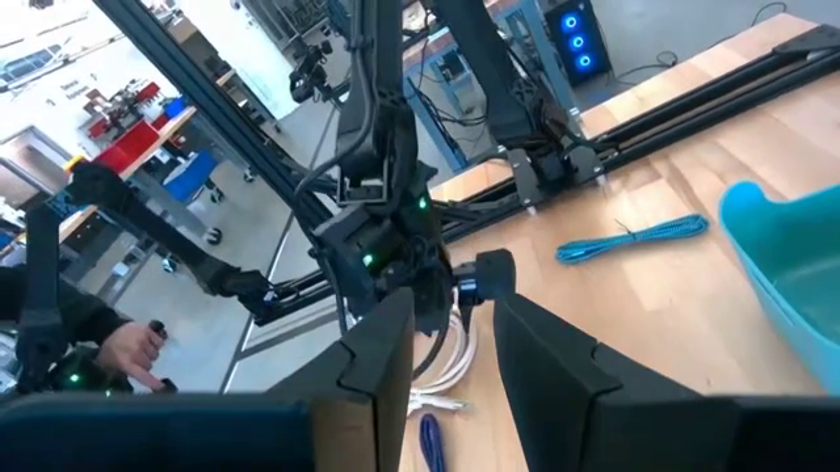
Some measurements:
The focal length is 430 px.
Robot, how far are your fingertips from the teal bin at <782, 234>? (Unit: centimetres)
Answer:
Around 40.5 cm, I'd say.
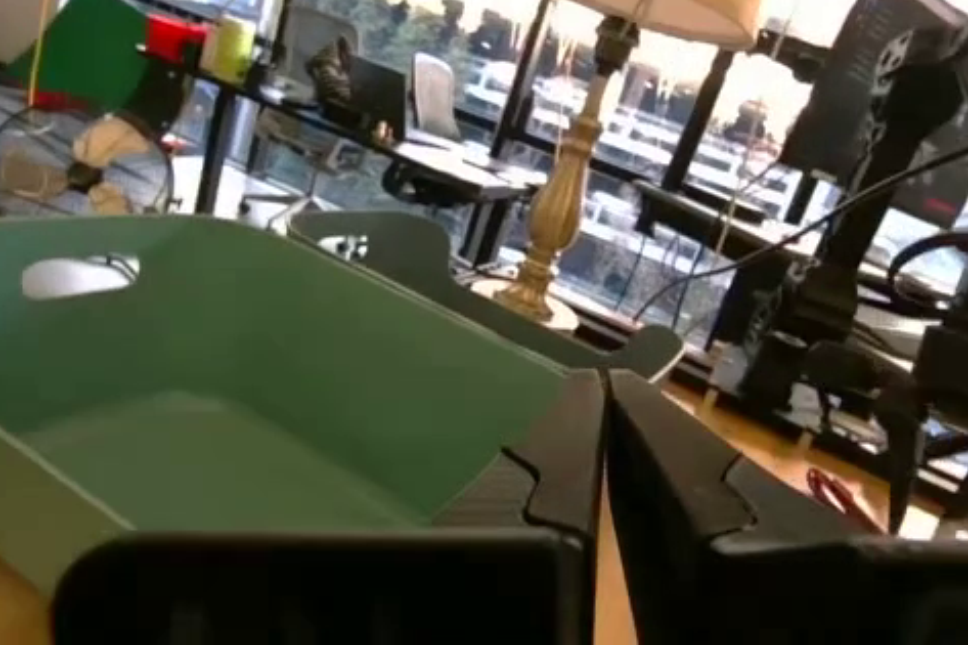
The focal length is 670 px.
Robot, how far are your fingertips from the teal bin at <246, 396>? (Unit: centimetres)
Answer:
Around 38.2 cm, I'd say.
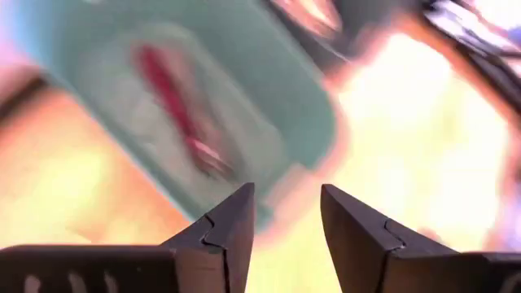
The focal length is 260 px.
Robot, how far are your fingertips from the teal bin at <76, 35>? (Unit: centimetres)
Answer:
Around 27.6 cm, I'd say.
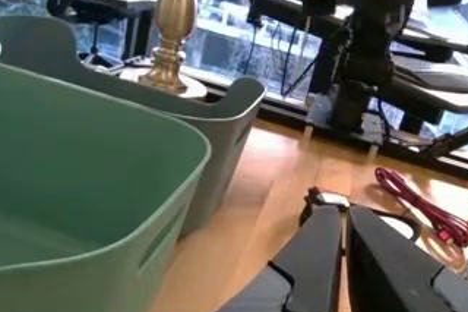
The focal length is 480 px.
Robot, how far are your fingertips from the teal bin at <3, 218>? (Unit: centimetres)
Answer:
Around 35.5 cm, I'd say.
